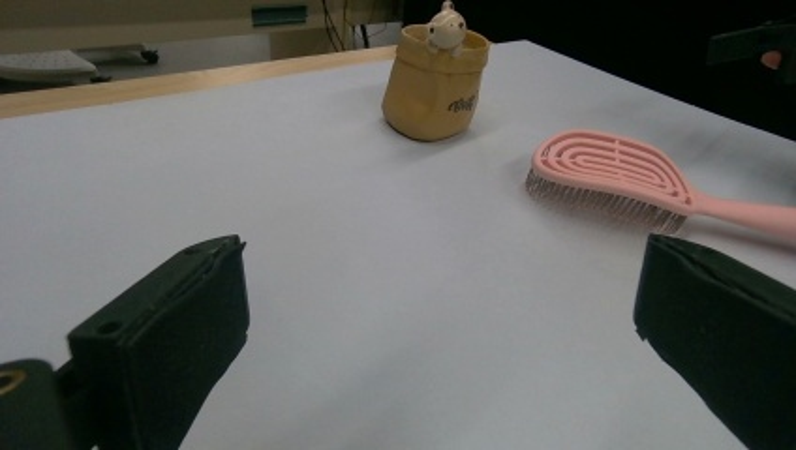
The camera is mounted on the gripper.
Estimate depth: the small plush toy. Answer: 28.7cm
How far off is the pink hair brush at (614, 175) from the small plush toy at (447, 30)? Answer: 15.6cm
